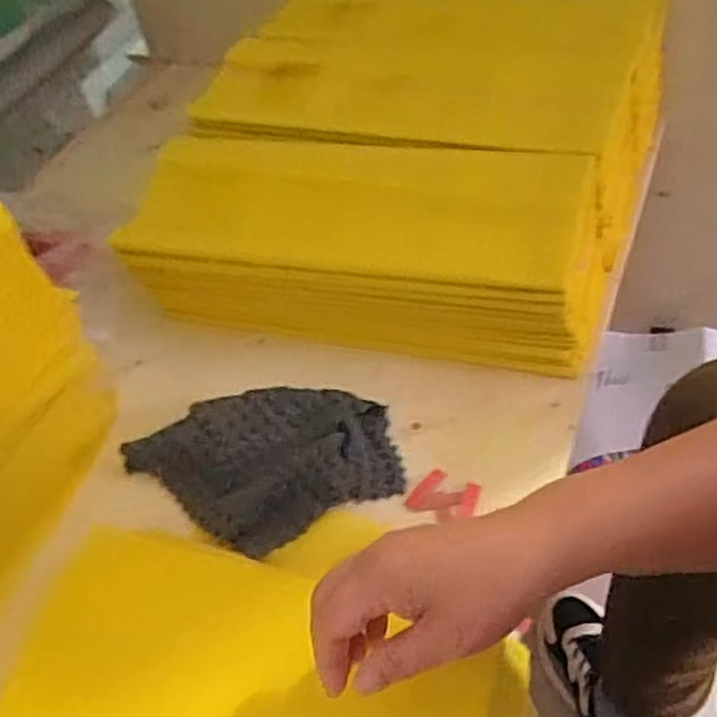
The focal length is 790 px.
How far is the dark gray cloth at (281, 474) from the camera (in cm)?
57.2
